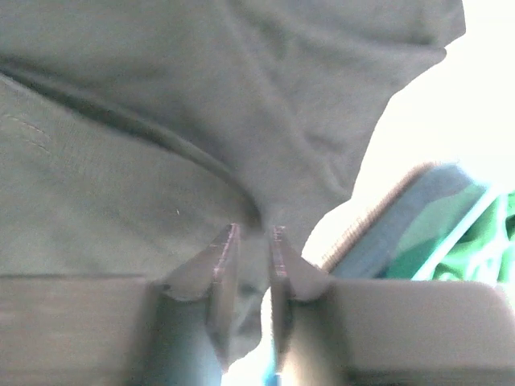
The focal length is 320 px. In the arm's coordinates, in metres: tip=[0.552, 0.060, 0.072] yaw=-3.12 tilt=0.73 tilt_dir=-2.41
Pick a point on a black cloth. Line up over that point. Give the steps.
Black cloth: pixel (199, 116)
Where the gripper would land: (211, 196)
Error right in the image ≈ -0.004 m
Error up in the image ≈ 0.047 m
Image right, in the arm's axes = (cos(yaw), sin(yaw)) = (cos(-3.12), sin(-3.12)) = (-1.000, -0.022)
Image up, in the arm's axes = (-sin(yaw), cos(yaw)) = (0.022, -1.000)
Move = error right × image right + error up × image up = -0.004 × (-1.000, -0.022) + 0.047 × (0.022, -1.000) = (0.005, -0.047) m
Goal = tip + move = (0.552, 0.060) + (0.005, -0.047) = (0.557, 0.013) m
Distance to move = √(0.005² + (-0.047)²) = 0.047 m
Lined up before moving (within 0.02 m)? 0.047 ≥ 0.02, so no
